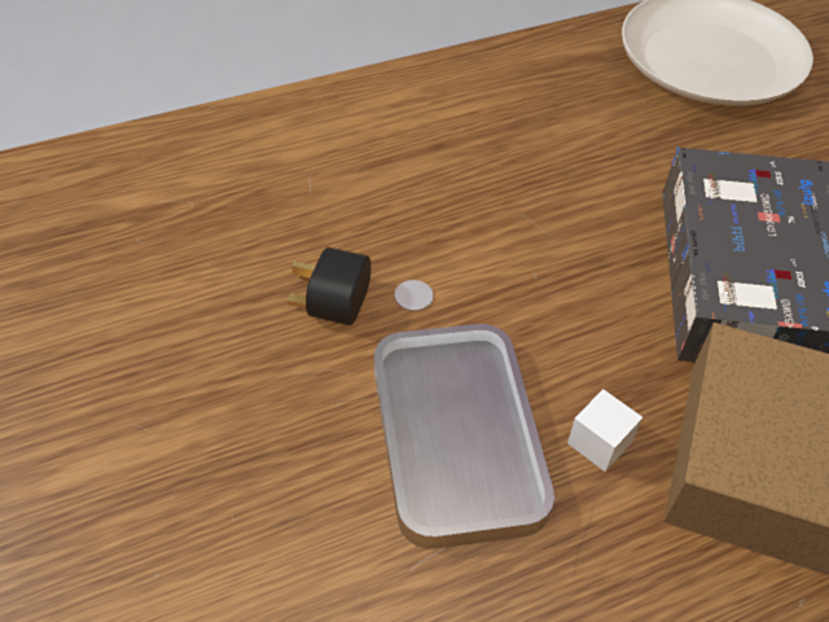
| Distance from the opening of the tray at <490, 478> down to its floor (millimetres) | 10 millimeters |
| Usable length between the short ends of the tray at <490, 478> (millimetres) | 122 millimeters |
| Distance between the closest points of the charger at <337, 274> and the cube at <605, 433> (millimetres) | 146 millimeters |
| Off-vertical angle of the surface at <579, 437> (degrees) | 0° |
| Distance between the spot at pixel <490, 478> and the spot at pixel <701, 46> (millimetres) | 455 millimeters |
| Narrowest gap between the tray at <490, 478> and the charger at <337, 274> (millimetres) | 25 millimeters |
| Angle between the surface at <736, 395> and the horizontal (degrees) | 0° |
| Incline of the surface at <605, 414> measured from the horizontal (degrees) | 0° |
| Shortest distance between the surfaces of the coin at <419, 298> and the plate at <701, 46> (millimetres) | 269 millimeters |
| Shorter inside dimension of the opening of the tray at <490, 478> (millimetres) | 73 millimeters |
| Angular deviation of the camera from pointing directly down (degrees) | 39° |
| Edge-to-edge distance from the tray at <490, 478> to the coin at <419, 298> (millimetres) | 26 millimeters |
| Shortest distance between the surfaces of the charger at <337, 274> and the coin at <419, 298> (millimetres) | 17 millimeters |
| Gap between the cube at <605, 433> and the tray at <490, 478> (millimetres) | 19 millimeters |
